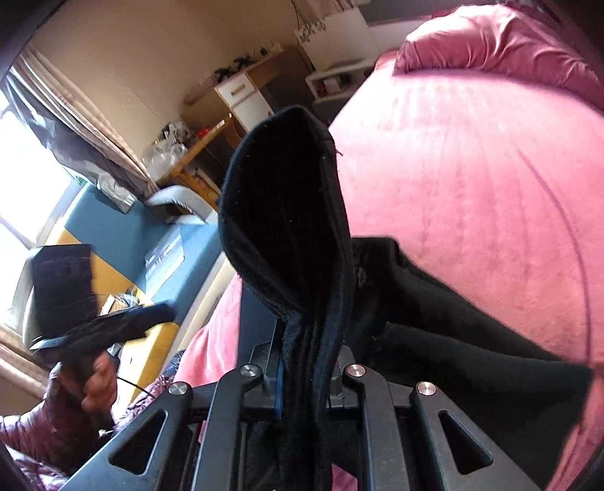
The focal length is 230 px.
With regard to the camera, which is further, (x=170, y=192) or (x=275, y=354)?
(x=170, y=192)

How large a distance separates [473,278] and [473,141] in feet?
0.863

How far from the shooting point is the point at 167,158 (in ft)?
2.960

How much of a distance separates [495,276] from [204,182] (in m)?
1.337

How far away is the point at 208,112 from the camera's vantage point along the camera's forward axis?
112.7 cm

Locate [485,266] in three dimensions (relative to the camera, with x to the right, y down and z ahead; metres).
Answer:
(0.190, 0.004, 0.182)

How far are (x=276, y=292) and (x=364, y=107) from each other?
63.3 centimetres

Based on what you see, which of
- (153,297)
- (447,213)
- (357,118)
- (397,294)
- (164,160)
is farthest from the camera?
(164,160)

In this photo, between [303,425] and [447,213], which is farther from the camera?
[447,213]

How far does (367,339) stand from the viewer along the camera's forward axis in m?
0.172

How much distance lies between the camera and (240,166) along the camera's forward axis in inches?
2.96

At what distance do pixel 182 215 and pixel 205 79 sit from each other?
1.001 meters

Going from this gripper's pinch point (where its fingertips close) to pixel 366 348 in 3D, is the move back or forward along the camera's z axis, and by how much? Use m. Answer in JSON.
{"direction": "forward", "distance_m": 0.040}

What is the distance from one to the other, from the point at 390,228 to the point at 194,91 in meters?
1.660

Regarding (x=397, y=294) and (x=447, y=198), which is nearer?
(x=397, y=294)

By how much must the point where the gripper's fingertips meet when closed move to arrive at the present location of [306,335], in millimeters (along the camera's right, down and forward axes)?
(2, -8, -42)

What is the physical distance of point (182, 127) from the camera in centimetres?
121.2

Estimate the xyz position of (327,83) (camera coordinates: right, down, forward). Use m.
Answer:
(0.191, -1.224, 1.229)

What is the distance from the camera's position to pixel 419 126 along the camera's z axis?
353mm

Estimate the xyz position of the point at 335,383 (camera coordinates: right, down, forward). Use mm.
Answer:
(13, 42, 73)

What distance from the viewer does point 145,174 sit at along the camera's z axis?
914 millimetres

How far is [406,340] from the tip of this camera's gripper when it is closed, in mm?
90

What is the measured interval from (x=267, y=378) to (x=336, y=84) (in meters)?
1.697

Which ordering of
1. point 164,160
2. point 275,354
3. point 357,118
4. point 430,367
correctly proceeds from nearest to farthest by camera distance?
point 275,354
point 430,367
point 357,118
point 164,160

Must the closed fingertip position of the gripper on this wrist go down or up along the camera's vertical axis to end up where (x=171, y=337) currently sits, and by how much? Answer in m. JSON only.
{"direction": "down", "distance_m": 0.200}

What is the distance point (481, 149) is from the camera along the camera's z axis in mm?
251

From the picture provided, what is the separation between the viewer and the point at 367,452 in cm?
4.1
